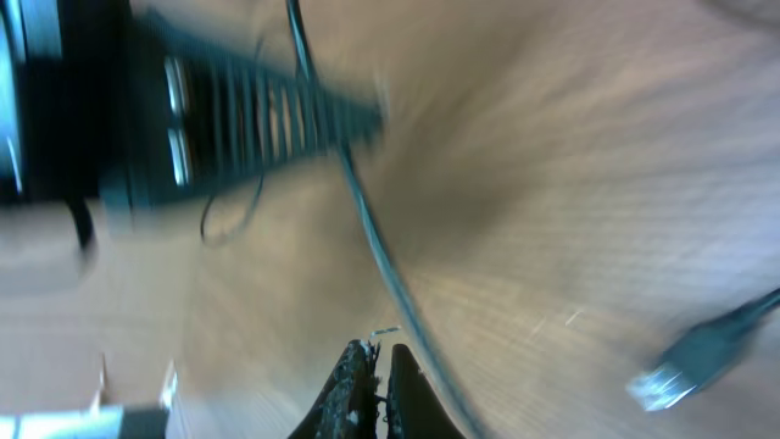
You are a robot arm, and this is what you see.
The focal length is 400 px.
Query: If you measured the silver connector at pixel x=659, y=388 with a tape, what would you get along its longest side (centimetres)? Format: JSON
Result: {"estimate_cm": 2.1}
Query: How far does the silver connector at pixel x=659, y=388 lie from the point of view of this shot (centimetres)? Format: JSON
Result: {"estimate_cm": 15.7}
